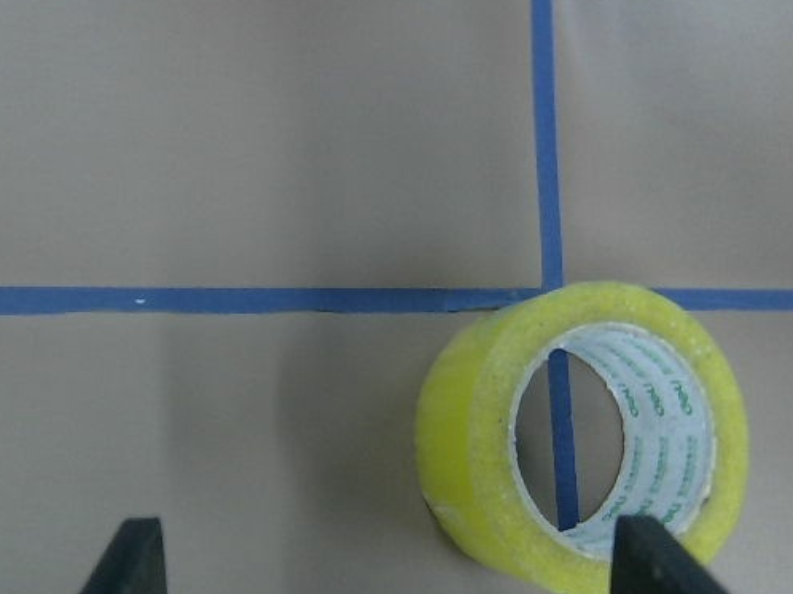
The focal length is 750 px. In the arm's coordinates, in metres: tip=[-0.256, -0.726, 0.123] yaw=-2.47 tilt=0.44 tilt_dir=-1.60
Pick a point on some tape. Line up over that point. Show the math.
Tape: at (667, 378)
Where the gripper would land: (278, 501)
Gap right in the picture: about 0.140 m
Gap up in the picture: about 0.043 m
Picture right, in the arm's axes = (cos(yaw), sin(yaw)) = (cos(-2.47), sin(-2.47)) = (-0.783, -0.622)
Picture up, in the arm's axes = (-sin(yaw), cos(yaw)) = (0.622, -0.783)
Move = gap right * picture right + gap up * picture up = 0.140 * (-0.783, -0.622) + 0.043 * (0.622, -0.783) = (-0.083, -0.121) m
New position = tip + move = (-0.256, -0.726) + (-0.083, -0.121) = (-0.339, -0.847) m
Length of the move = sqrt((-0.083)^2 + (-0.121)^2) = 0.147 m
Lined up before moving (within 0.02 m)? 0.147 >= 0.02, so no
